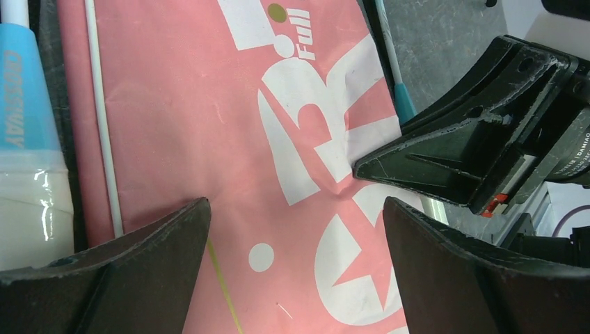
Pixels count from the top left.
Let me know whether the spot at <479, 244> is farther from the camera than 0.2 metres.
No.

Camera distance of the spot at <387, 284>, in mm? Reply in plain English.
From the lens, the spot at <387, 284> is about 212 millimetres away.

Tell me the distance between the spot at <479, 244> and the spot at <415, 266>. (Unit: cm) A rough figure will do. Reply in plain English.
The spot at <479, 244> and the spot at <415, 266> are 3 centimetres apart.

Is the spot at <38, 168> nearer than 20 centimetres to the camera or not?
Yes.

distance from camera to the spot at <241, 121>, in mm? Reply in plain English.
The distance from the camera to the spot at <241, 121> is 159 millimetres.

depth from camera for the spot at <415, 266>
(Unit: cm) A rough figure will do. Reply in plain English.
Measured from the camera, the spot at <415, 266> is 11 centimetres away.

